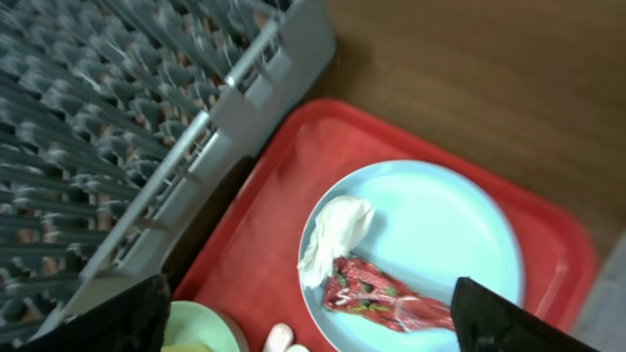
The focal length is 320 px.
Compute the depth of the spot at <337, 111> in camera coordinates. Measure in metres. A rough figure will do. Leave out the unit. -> 0.33
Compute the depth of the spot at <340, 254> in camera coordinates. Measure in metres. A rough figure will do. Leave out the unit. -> 0.28
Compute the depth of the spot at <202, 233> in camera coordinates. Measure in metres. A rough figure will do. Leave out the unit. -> 0.33
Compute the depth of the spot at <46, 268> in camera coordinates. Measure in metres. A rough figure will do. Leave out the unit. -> 0.34
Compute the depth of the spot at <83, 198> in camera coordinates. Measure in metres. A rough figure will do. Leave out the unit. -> 0.37
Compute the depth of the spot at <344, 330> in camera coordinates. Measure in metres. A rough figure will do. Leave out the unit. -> 0.28
